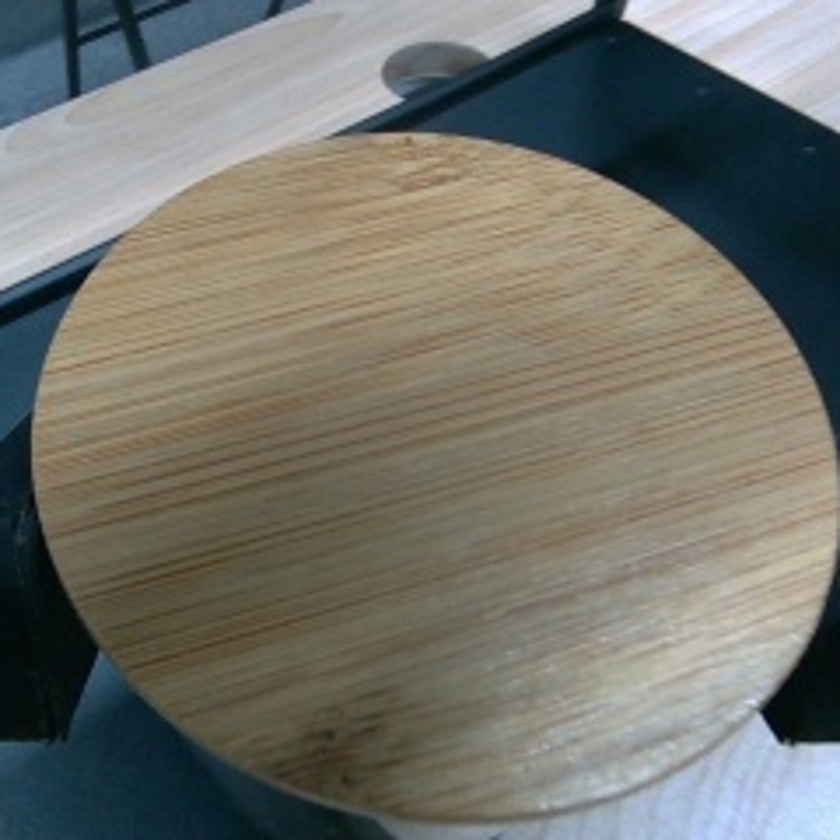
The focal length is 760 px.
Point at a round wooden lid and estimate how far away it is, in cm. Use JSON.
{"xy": [435, 453], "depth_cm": 7.4}
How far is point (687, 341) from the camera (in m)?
0.081
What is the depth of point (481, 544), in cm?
6.9
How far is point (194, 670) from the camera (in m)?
0.063
